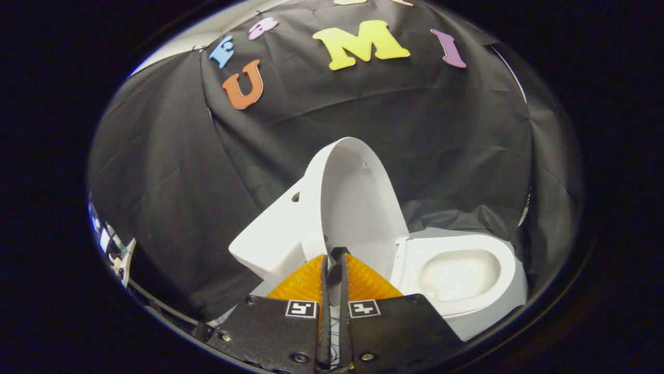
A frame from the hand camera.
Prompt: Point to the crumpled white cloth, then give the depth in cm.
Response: crumpled white cloth not visible

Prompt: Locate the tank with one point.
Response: (x=275, y=234)

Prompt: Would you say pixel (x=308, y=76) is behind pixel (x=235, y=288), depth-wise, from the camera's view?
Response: no

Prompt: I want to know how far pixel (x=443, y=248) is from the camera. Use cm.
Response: 41.2 centimetres

